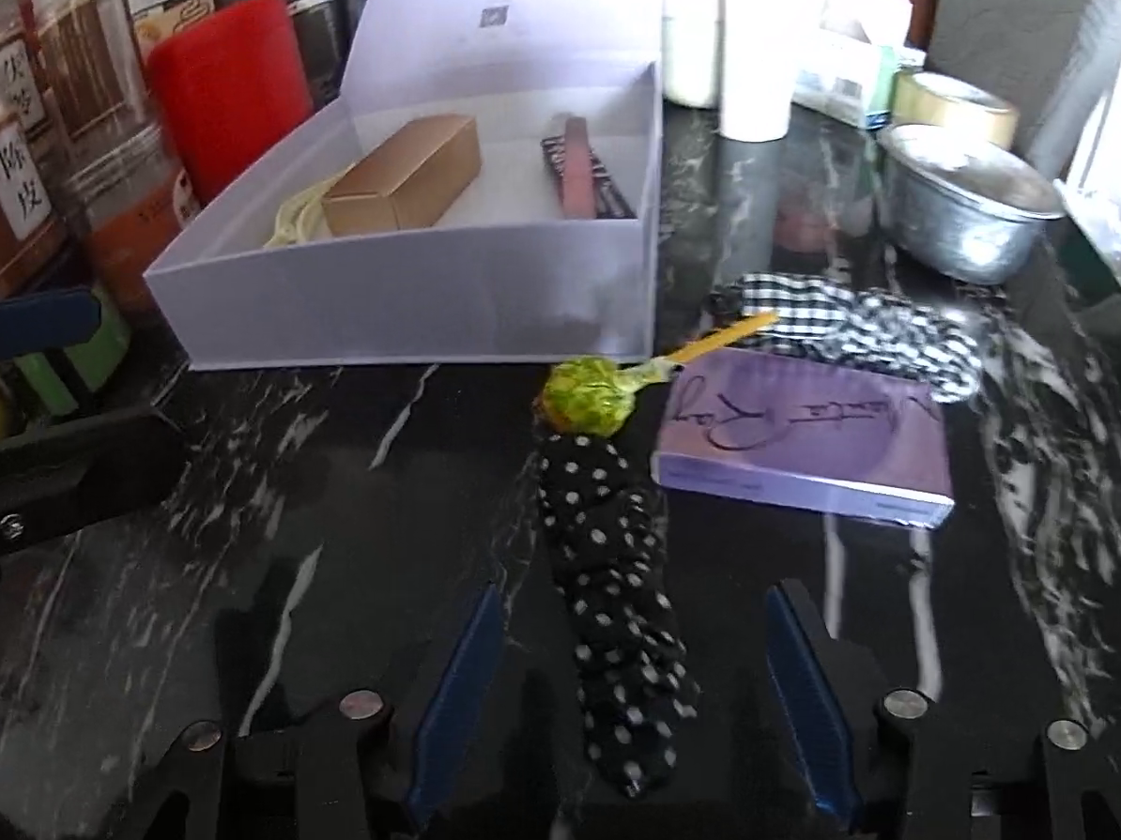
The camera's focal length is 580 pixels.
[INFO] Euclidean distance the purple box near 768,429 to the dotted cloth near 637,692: 3 inches
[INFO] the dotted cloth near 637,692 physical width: 1 inch
